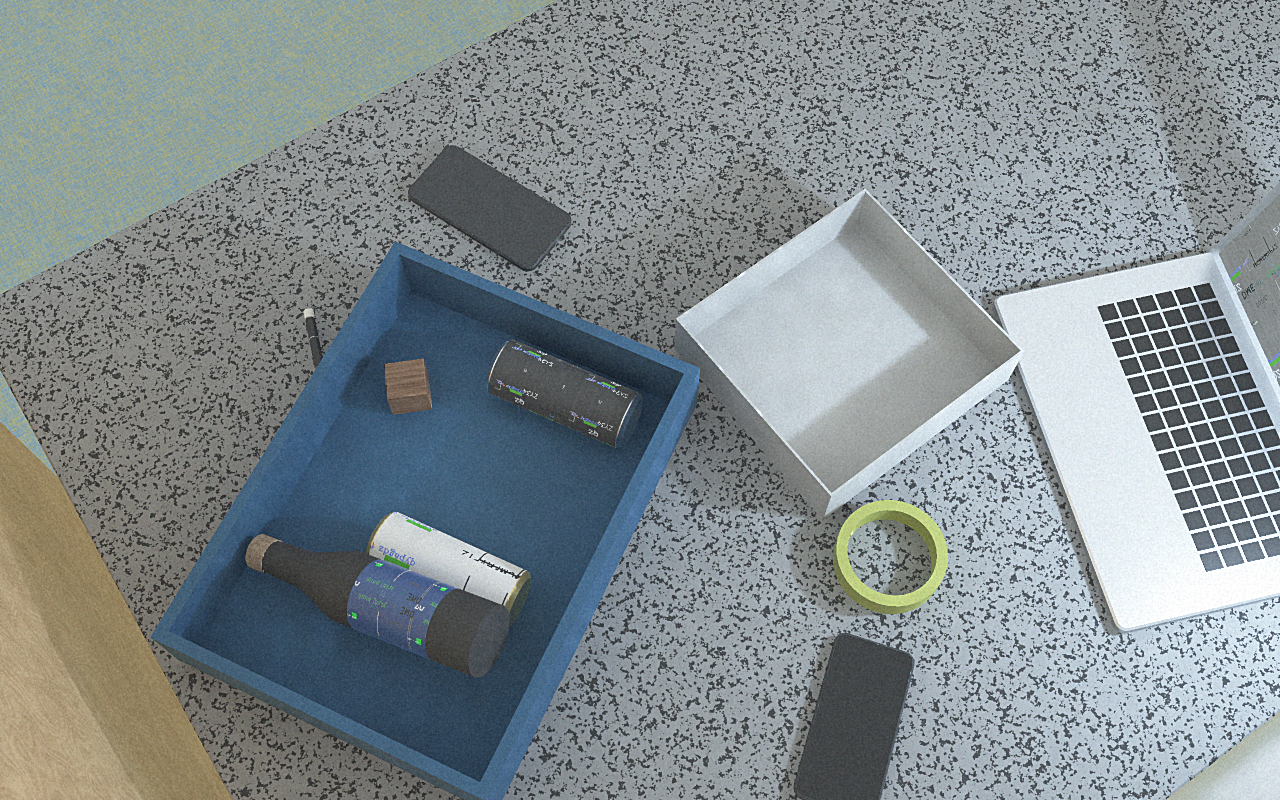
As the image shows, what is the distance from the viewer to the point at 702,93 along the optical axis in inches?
56.25

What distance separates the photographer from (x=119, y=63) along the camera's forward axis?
2521 millimetres

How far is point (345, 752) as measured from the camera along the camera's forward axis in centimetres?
116.0

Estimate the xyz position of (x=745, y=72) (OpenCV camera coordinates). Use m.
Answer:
(0.107, -0.333, 1.439)

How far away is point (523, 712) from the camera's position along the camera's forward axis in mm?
1099

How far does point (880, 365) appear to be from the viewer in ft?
4.267

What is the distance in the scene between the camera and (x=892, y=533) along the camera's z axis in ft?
4.059

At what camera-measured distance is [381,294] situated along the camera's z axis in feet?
4.146

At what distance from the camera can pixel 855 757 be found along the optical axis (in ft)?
3.774

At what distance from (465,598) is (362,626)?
91 mm

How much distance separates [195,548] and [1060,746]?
0.752 meters

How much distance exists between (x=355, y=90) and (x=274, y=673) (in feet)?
5.043

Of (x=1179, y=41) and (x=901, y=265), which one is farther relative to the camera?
(x=1179, y=41)

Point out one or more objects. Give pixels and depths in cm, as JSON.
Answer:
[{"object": "bin", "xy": [845, 351], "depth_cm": 130.6}, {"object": "phone", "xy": [854, 721], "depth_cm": 116.2}]

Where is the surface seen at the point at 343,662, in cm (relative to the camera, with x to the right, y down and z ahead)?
(-24.9, 22.0, 118.8)

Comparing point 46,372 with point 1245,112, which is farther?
point 1245,112

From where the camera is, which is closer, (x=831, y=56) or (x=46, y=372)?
(x=46, y=372)

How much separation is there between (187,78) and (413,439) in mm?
1501
